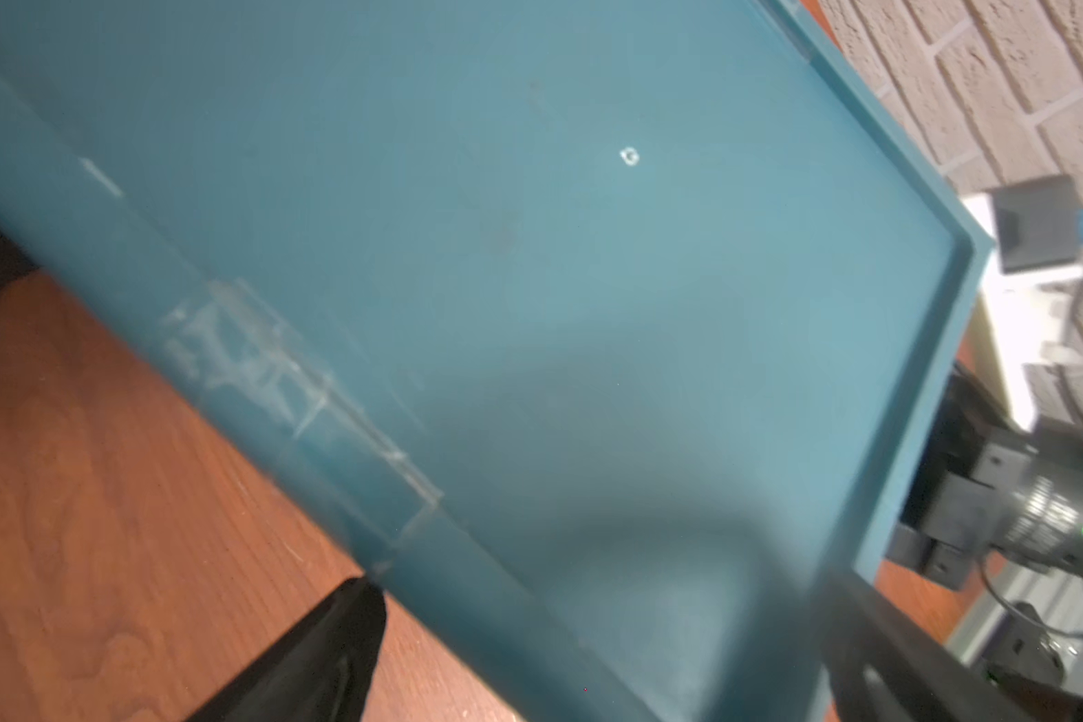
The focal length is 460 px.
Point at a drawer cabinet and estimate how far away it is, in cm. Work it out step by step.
Pixel: (523, 188)
Edge pixels: (94, 313), (967, 313)
Span in the image = 967 − 94 = 873 px
Real span ≈ 20.4 cm
Depth = focal length × real span / span in the image = 460 × 20.4 / 873 = 10.7 cm
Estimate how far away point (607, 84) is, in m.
0.122
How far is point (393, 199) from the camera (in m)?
0.088
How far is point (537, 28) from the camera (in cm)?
11.7
